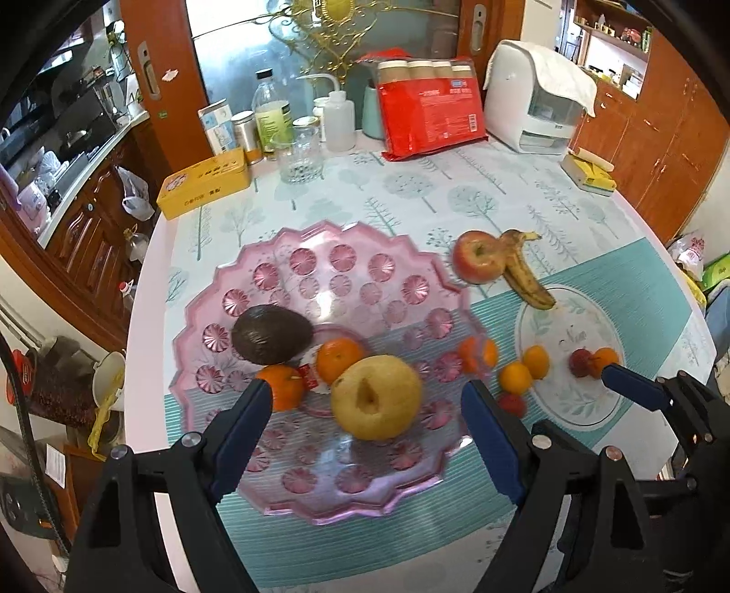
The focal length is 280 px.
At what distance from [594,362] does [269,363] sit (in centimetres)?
35.8

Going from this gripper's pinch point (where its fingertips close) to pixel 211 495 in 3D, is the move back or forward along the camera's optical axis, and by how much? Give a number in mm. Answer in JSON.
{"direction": "back", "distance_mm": 75}

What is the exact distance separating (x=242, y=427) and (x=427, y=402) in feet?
0.575

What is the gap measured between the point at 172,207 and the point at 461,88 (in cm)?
62.3

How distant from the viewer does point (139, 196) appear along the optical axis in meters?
1.169

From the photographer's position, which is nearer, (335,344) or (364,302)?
(335,344)

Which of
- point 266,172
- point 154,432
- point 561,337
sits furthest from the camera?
point 266,172

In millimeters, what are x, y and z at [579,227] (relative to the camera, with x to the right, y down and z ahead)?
(412, -157, 403)

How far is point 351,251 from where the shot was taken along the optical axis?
294mm

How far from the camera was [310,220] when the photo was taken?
39.4 centimetres

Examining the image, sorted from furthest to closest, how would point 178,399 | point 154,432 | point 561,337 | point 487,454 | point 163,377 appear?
1. point 561,337
2. point 163,377
3. point 154,432
4. point 178,399
5. point 487,454

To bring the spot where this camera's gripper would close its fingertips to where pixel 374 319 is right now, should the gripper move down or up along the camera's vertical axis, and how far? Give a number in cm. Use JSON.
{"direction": "up", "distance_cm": 2.4}

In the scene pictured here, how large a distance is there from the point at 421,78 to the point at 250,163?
0.387 meters

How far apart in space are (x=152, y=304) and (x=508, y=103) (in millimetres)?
811

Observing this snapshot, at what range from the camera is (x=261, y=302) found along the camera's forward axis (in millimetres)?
285

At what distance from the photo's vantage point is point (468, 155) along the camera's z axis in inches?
20.13

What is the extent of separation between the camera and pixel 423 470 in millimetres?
170

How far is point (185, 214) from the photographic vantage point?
42.7 centimetres

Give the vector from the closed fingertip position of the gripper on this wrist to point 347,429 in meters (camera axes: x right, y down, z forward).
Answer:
(-0.012, 0.058, 0.072)

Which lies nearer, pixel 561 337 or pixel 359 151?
pixel 561 337

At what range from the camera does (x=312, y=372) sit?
0.272 meters

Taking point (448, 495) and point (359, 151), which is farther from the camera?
point (359, 151)

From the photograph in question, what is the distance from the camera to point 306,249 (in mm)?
294

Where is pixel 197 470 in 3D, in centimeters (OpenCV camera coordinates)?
(-4.8, 4.6, 6.0)

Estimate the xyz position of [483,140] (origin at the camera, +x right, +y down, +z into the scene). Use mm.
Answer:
(299, -423, 563)

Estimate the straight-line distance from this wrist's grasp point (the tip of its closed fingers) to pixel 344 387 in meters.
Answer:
0.082

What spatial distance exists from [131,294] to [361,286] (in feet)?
4.279
